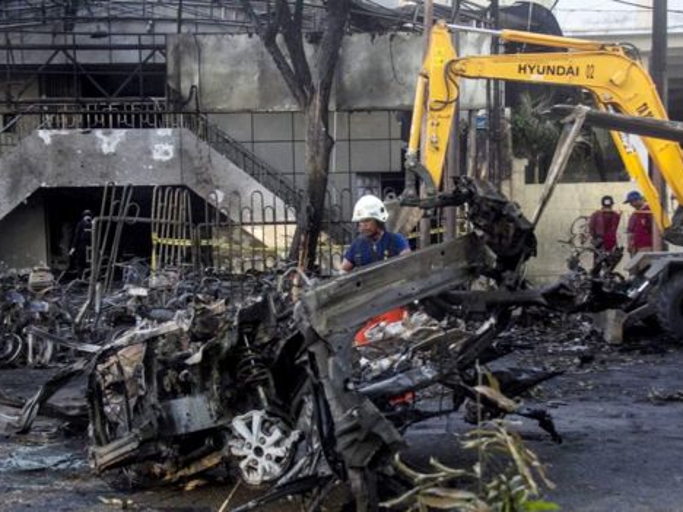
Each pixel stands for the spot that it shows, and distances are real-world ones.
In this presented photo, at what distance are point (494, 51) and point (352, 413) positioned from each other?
14100mm

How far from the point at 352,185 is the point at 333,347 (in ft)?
56.1

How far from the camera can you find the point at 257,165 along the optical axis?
20.1 meters

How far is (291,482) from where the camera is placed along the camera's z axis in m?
4.65

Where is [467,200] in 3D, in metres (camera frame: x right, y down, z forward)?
(0.80, -0.35, 5.18)

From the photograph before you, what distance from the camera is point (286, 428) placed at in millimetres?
5144

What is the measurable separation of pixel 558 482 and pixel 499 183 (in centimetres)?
1181

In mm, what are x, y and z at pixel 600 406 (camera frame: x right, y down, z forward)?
(2440, 1416, 7754)

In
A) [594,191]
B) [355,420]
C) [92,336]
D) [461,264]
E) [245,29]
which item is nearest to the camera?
[355,420]

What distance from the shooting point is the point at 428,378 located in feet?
15.8

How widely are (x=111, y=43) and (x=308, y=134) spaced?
27.3 feet

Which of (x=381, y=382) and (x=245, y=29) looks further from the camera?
(x=245, y=29)

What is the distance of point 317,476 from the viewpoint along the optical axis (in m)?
4.70

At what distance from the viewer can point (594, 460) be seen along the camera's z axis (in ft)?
19.7

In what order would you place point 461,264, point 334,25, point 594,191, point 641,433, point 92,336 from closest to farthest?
point 461,264
point 641,433
point 92,336
point 334,25
point 594,191

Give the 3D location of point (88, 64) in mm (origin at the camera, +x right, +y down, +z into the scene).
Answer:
(-6294, -4753, 20442)

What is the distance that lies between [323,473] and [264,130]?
1704 centimetres

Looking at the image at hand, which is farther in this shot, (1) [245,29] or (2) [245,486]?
(1) [245,29]

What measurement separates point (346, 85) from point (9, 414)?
471 inches

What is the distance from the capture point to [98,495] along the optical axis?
551 centimetres

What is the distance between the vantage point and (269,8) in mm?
16779

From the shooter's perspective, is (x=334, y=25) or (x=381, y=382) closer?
(x=381, y=382)

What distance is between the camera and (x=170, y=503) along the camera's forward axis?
5.33m
